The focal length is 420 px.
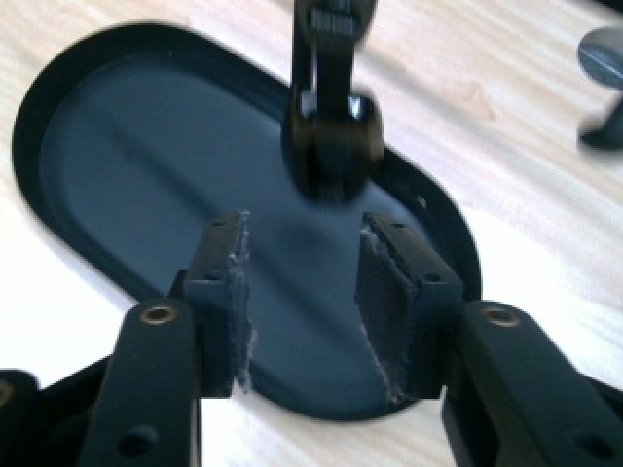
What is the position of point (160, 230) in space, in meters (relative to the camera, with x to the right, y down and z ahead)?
(-0.095, -0.002, 0.258)

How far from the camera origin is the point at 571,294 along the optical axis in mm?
271

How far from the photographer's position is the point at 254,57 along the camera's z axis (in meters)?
0.295

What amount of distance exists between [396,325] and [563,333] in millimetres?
228

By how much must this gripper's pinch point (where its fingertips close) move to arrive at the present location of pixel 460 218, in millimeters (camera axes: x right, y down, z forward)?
(84, -15, 130)

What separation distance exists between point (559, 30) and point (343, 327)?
262mm

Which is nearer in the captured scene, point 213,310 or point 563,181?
point 213,310

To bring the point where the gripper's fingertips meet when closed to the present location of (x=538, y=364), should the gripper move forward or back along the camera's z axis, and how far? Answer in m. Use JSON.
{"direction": "back", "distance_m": 0.050}

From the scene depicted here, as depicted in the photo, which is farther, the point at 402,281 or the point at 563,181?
the point at 563,181

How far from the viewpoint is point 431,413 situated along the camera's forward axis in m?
0.247

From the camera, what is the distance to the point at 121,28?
25.7 centimetres

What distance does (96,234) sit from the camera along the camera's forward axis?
0.836 feet

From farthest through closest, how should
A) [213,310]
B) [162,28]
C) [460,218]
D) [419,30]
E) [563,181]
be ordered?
[419,30] → [563,181] → [162,28] → [460,218] → [213,310]

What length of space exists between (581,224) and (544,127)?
6.8cm

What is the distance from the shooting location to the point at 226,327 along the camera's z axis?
7.5 cm

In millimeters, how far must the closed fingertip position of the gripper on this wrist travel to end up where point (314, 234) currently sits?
152

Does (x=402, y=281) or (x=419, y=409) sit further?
(x=419, y=409)

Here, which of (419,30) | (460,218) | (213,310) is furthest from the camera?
(419,30)

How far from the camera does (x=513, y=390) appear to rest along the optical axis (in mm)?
58

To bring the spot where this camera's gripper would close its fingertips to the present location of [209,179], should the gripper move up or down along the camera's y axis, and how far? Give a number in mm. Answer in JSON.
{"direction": "up", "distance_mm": 41}

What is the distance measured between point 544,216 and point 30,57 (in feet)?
1.200

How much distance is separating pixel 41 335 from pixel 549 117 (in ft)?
1.167

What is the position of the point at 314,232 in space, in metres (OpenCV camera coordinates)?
(0.001, -0.001, 0.264)

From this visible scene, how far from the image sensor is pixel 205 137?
27.4cm

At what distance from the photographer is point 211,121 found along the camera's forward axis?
0.277 metres

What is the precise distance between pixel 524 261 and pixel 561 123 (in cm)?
10.1

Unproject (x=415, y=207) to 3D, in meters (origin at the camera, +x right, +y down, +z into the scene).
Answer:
(0.064, -0.016, 0.271)
